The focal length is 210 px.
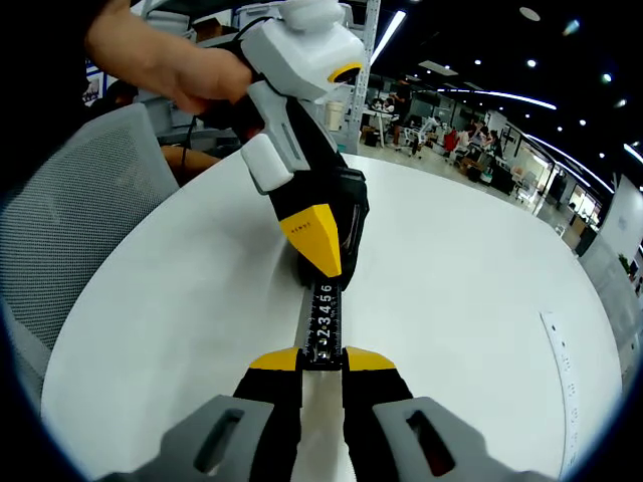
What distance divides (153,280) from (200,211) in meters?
0.125

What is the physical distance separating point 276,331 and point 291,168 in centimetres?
11.2

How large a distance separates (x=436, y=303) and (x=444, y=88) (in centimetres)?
670.9

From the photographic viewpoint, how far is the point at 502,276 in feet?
0.728

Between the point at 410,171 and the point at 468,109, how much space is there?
6302 mm

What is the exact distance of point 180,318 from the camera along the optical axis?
135 millimetres

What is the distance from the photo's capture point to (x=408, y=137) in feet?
11.738

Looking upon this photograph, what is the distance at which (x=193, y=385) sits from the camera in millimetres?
99

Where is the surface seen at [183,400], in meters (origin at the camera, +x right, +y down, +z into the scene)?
(-0.094, 0.100, 0.089)

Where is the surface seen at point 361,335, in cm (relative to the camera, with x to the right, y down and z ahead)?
(2.7, 6.6, 15.0)

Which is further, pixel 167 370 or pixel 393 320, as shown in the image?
pixel 393 320

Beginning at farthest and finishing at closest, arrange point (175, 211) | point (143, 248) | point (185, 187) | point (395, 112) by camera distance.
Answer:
point (395, 112) > point (185, 187) > point (175, 211) > point (143, 248)

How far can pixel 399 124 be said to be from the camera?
362.9cm

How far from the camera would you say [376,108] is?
3.566 metres

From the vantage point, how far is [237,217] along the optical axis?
246 mm

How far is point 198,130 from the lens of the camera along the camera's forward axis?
36.83 inches

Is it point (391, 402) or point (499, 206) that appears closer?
point (391, 402)

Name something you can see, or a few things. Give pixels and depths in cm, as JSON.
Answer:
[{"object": "blade", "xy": [324, 325], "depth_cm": 12.9}, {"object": "case", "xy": [347, 226], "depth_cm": 14.3}]
